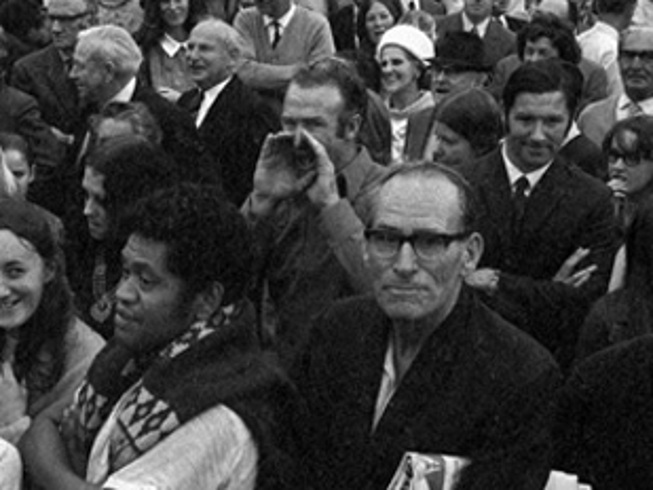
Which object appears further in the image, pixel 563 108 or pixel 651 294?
pixel 563 108

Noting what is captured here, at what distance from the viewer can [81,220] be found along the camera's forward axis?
4631 mm

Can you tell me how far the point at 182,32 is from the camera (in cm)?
726

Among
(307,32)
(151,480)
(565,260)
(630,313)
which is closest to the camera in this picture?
(151,480)

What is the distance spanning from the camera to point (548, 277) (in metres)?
4.28

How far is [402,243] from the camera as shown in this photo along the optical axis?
2.88 m

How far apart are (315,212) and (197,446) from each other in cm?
128

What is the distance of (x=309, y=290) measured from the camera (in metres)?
3.76

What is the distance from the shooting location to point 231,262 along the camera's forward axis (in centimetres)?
287

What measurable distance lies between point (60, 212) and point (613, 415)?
2.71 meters

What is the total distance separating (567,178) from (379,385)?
1692 millimetres

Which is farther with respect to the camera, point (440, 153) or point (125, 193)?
point (440, 153)

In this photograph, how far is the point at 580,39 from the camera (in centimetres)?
755

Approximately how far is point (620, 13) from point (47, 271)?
5369 millimetres

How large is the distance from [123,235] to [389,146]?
2928 mm

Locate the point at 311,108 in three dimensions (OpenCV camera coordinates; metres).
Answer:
(-0.04, -0.40, 4.45)

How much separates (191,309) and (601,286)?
1.54 m

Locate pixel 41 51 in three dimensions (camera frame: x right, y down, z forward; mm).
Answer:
(-1214, -823, 6474)

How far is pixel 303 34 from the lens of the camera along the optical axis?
7308 millimetres

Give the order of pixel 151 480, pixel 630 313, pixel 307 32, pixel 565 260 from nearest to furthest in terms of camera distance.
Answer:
pixel 151 480 < pixel 630 313 < pixel 565 260 < pixel 307 32

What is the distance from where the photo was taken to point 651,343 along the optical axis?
9.42 feet

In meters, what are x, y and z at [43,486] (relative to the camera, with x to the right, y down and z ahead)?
(-0.53, 0.45, 2.81)

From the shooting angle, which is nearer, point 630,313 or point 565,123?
point 630,313
